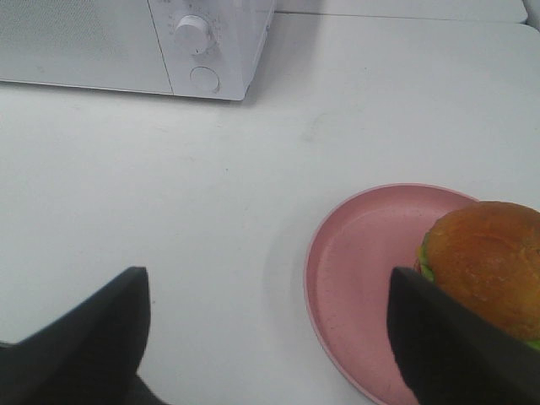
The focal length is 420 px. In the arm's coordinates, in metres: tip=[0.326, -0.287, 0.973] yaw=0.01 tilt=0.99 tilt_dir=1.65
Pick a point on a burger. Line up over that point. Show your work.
Burger: at (489, 262)
Going straight down, the gripper lands: below the image
Offset right in the image ~ 0.129 m
Offset up in the image ~ 0.074 m
Image right, in the arm's axes = (cos(yaw), sin(yaw)) = (cos(0.01), sin(0.01)) = (1.000, 0.010)
Image up, in the arm's axes = (-sin(yaw), cos(yaw)) = (-0.010, 1.000)
Move = offset right * image right + offset up * image up = 0.129 * (1.000, 0.010) + 0.074 * (-0.010, 1.000) = (0.128, 0.075) m
New position = tip + move = (0.326, -0.287) + (0.128, 0.075) = (0.454, -0.212) m
Length of the move = sqrt(0.128**2 + 0.075**2) = 0.148 m
Lined up before moving (within 0.02 m)? 0.148 >= 0.02, so no
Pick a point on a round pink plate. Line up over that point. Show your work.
Round pink plate: at (364, 270)
Going straight down, the gripper lands: below the image
Offset right in the image ~ 0.066 m
Offset up in the image ~ 0.116 m
Image right, in the arm's axes = (cos(yaw), sin(yaw)) = (cos(0.01), sin(0.01)) = (1.000, 0.010)
Image up, in the arm's axes = (-sin(yaw), cos(yaw)) = (-0.010, 1.000)
Move = offset right * image right + offset up * image up = 0.066 * (1.000, 0.010) + 0.116 * (-0.010, 1.000) = (0.065, 0.117) m
New position = tip + move = (0.326, -0.287) + (0.065, 0.117) = (0.391, -0.170) m
Length of the move = sqrt(0.065**2 + 0.117**2) = 0.134 m
Lined up before moving (within 0.02 m)? 0.134 >= 0.02, so no
